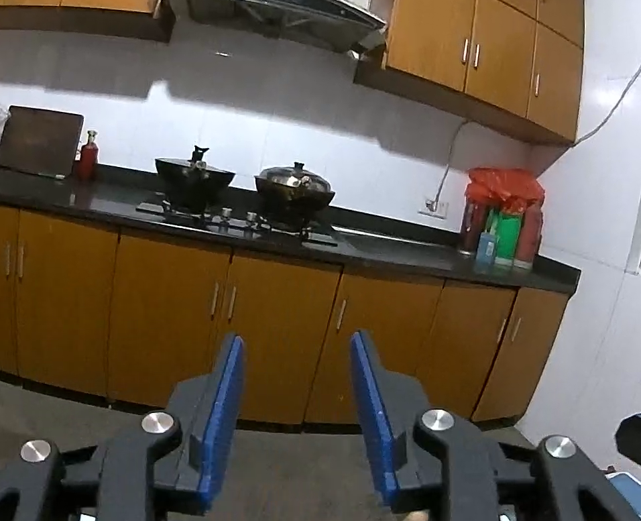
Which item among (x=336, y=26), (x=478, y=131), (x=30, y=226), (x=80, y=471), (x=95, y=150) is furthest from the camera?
(x=478, y=131)

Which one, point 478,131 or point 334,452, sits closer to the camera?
point 334,452

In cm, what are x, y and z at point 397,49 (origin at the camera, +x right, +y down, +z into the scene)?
(31.7, -83.9, 148.5)

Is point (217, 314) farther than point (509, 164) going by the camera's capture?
No

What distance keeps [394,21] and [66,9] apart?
133.0cm

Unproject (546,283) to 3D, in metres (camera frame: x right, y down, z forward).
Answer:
(1.029, 0.114, 1.688)

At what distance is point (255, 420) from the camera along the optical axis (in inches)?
59.61

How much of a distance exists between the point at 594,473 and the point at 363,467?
156.5 cm

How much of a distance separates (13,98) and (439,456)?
218.9 centimetres

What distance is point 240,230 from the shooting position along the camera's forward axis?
1382mm

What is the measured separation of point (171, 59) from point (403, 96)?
1121 millimetres

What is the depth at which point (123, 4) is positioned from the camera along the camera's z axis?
3.934ft

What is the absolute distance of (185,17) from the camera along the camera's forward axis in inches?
61.75

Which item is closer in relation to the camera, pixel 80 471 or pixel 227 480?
pixel 80 471

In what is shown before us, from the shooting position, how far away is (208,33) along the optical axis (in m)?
1.636

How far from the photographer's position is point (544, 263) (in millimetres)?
1929

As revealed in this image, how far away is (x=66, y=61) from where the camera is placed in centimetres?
150.2

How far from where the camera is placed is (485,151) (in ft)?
6.821

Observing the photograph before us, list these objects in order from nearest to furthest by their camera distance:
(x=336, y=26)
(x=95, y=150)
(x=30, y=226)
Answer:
(x=30, y=226), (x=336, y=26), (x=95, y=150)

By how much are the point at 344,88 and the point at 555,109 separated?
3.495 feet

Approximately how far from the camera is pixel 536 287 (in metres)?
1.661

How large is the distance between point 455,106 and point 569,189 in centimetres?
73.5

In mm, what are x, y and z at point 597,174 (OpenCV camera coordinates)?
(1344, -395, 1646)
